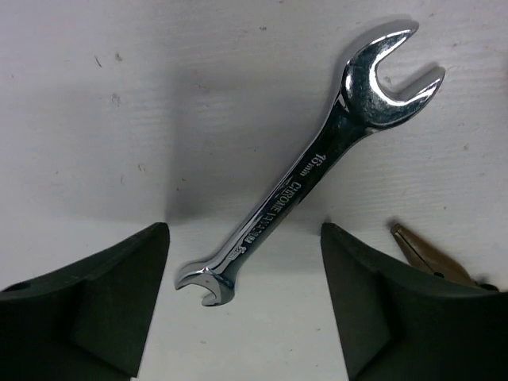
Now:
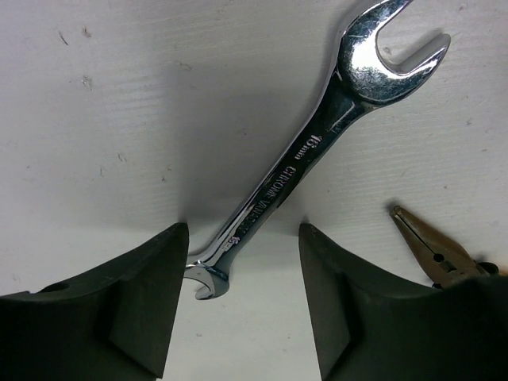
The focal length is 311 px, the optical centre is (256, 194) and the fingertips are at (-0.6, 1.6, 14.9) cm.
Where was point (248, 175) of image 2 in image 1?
[256, 189]
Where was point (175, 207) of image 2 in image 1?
[186, 215]
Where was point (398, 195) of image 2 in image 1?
[399, 214]
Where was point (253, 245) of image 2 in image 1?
[260, 253]
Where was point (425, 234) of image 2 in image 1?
[425, 253]
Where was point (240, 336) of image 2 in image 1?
[243, 345]
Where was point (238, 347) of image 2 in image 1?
[241, 356]
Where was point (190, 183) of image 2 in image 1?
[202, 194]
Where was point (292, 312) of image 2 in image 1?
[297, 322]
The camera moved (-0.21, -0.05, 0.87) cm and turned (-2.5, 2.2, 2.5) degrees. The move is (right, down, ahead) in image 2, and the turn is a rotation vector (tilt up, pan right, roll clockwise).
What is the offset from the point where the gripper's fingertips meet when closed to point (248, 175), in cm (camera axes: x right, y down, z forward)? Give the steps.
Match in image 1: (256, 189)
Lens distortion: small
With the camera's turn undone = (256, 189) rotated by (2.5, -2.2, -2.5) degrees = (244, 176)
Disparity in x = 244 − 248 = -4 px, too small to triangulate
Estimated depth ≈ 12.6 cm
Right of the camera = (x − centre x) × depth / focal length = (248 − 256) × 12.6 / 311 = -0.3 cm
Down from the camera = (y − centre y) × depth / focal length = (175 − 194) × 12.6 / 311 = -0.8 cm
Offset = (right, down, depth) − fingertips = (-0.3, -0.8, 12.6) − (-0.6, 1.6, 14.9) = (0.3, -2.4, -2.3) cm
Between the fingers? no
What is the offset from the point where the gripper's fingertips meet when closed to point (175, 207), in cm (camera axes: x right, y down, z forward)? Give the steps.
Match in image 1: (186, 215)
Lens distortion: small
With the camera's turn undone = (186, 215) rotated by (2.5, -2.2, -2.5) degrees = (174, 205)
Disparity in y = 205 − 207 = -2 px, too small to triangulate
Estimated depth ≈ 13.9 cm
Right of the camera = (x − centre x) × depth / focal length = (175 − 256) × 13.9 / 311 = -3.6 cm
Down from the camera = (y − centre y) × depth / focal length = (207 − 194) × 13.9 / 311 = 0.6 cm
Offset = (right, down, depth) − fingertips = (-3.6, 0.6, 13.9) − (-0.6, 1.6, 14.9) = (-3.0, -1.0, -1.0) cm
Between the fingers? maybe
